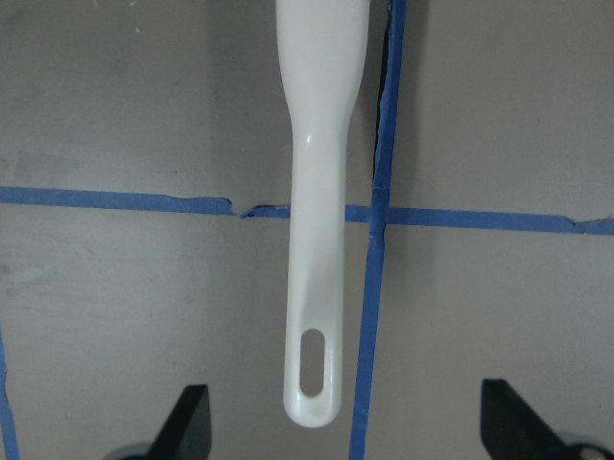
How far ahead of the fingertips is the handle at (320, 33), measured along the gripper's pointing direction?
0.031 m
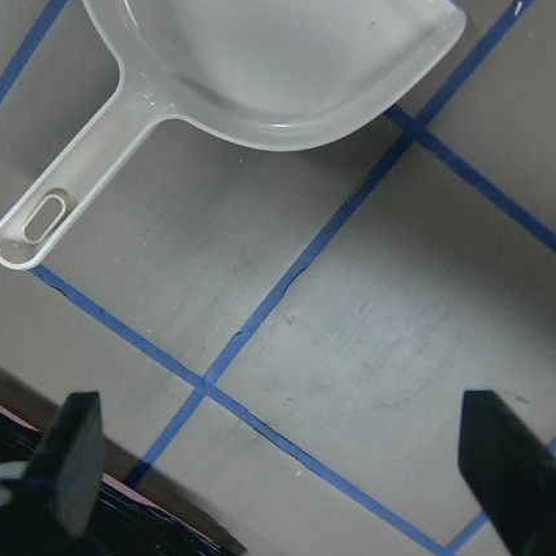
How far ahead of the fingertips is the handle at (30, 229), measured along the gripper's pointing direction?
0.174 m
